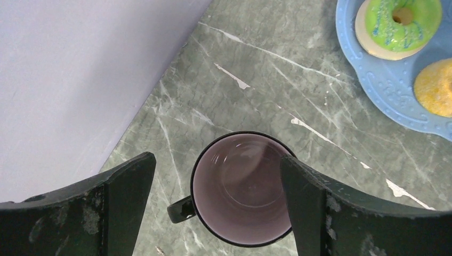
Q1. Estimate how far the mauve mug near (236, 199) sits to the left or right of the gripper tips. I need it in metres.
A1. 0.018 m right

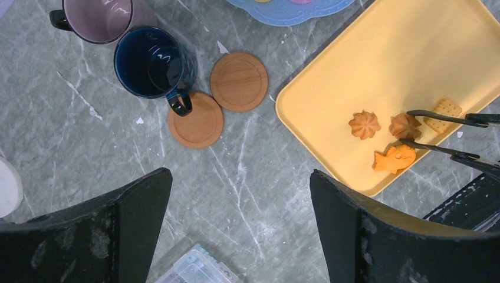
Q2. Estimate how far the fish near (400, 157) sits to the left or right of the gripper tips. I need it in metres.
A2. 0.232 m right

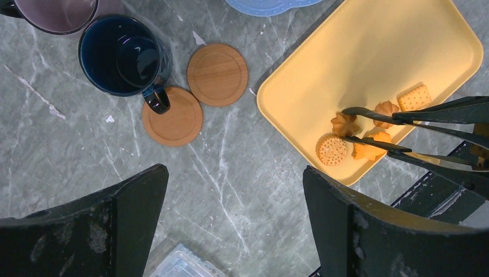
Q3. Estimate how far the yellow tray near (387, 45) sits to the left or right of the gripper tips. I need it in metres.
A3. 0.222 m right

